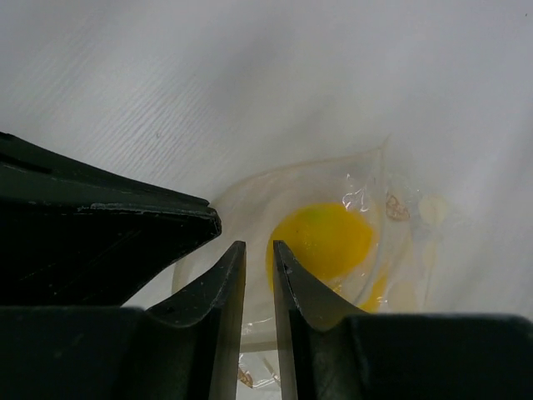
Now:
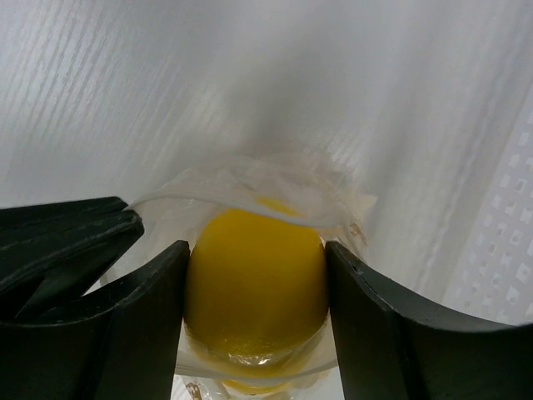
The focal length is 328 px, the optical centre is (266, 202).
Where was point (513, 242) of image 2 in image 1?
out of view
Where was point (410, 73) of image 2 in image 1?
[485, 221]
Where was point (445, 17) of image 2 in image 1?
[515, 188]
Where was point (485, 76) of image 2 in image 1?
out of view
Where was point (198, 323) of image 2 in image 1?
moved
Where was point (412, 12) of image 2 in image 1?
[490, 180]
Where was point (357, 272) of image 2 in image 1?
on the gripper
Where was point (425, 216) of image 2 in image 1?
hidden
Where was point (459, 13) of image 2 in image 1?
[525, 187]
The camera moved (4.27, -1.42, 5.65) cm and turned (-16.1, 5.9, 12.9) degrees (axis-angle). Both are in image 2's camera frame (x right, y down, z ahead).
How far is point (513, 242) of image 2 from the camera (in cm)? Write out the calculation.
In image 1: out of view, so can't triangulate
Depth ~ 13.9 cm
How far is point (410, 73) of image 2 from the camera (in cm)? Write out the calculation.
In image 1: (485, 221)
Lens distortion: small
With the camera's turn undone = (485, 221) rotated by (16.1, -5.9, -12.9) degrees = (436, 84)
Shift in x = 436 - 410 = 26 px
Pixels from centre = 436 - 266 = 170 px
Depth = (focal length * move right - pixels from centre * move ahead) / shift = (328 * 4.27 - 170 * 5.65) / 26 = (1400.56 - 960.5) / 26 = 440.06 / 26 = 16.9 cm
